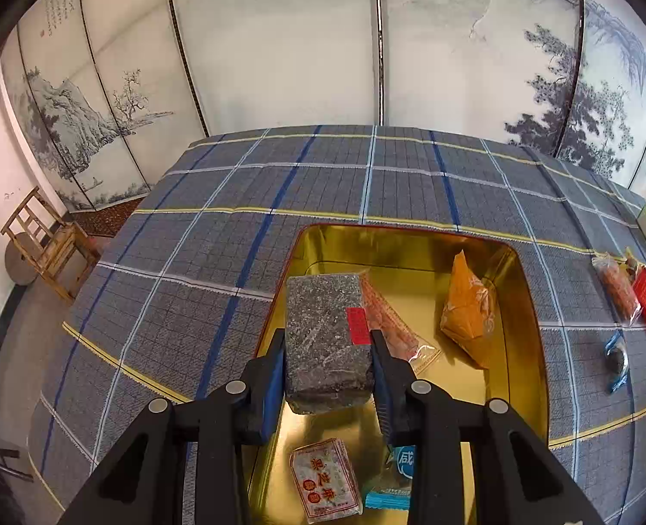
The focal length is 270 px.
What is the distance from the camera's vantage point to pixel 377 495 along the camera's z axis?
0.101 metres

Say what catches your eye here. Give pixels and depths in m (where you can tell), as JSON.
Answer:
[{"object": "blue-wrapped candy", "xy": [616, 362]}, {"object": "long clear-wrapped orange snack", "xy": [391, 321]}, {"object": "blue-and-white packet", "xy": [394, 476]}, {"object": "open gold tin", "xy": [532, 321], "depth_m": 0.136}, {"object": "orange packet", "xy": [469, 308], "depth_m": 0.164}, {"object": "dark grey speckled snack block", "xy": [325, 334], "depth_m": 0.108}]

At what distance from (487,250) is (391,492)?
186mm

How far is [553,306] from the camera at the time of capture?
7.25 inches

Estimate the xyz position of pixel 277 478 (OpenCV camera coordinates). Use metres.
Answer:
(-0.032, 0.143, 0.132)

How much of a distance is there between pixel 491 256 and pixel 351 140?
12.30 inches

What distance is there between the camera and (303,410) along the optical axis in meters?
0.102

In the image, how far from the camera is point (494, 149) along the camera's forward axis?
14.94 inches

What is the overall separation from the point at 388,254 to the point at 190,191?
318 millimetres

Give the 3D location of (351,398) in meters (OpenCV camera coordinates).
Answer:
(0.011, 0.055, 0.097)

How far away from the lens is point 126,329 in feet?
0.709

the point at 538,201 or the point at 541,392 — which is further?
the point at 538,201

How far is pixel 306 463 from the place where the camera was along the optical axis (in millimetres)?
119

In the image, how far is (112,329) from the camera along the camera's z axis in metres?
0.217

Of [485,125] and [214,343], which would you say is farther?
[485,125]

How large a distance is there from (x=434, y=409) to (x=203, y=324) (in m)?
0.206

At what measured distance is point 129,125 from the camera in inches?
28.00

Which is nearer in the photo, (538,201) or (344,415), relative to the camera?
(344,415)
